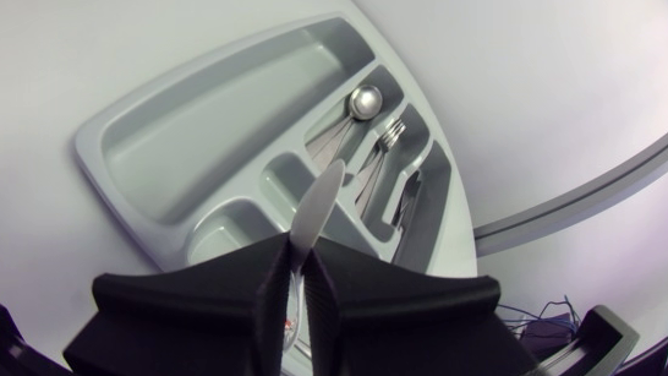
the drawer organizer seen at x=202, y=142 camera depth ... 19.5 centimeters
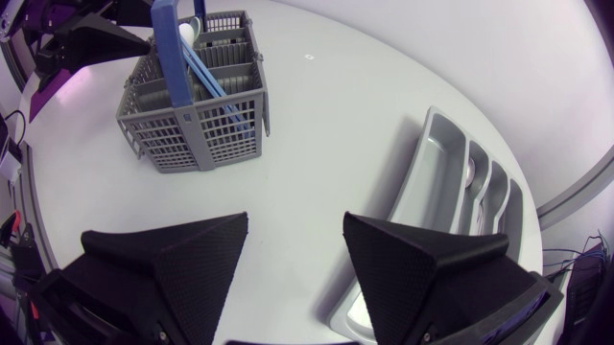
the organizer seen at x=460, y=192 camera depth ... 23.6 centimeters
